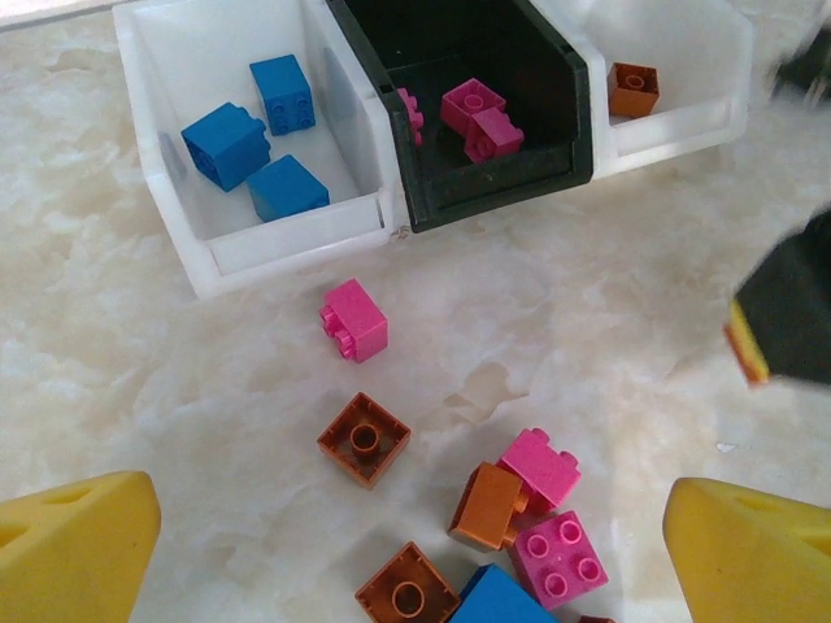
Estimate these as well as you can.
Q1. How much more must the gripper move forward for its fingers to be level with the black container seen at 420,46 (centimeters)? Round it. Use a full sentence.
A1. Projected onto the approach axis, the distance from the fingertips to the black container seen at 420,46 comes to 36 cm.

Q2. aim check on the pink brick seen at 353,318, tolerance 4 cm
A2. No

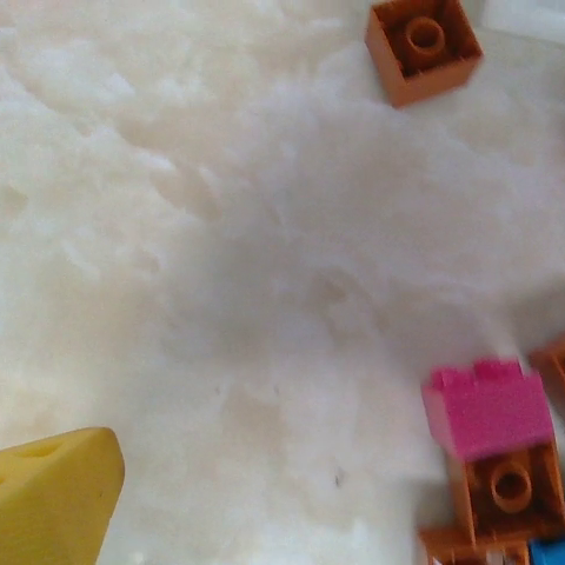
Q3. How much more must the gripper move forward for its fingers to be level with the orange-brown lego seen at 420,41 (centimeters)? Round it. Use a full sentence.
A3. Projected onto the approach axis, the distance from the fingertips to the orange-brown lego seen at 420,41 comes to 12 cm.

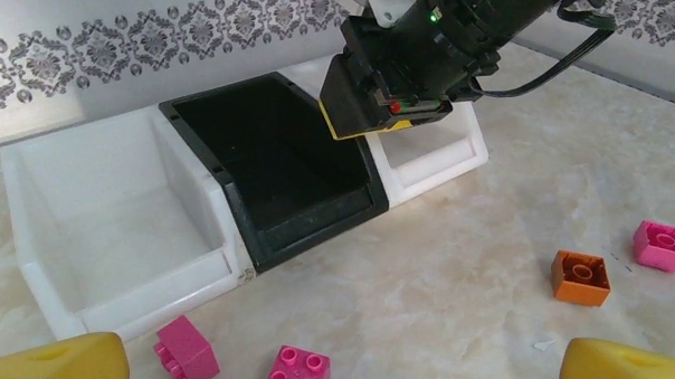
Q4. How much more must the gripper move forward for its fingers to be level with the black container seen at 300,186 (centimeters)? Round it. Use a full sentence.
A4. Projected onto the approach axis, the distance from the fingertips to the black container seen at 300,186 comes to 31 cm.

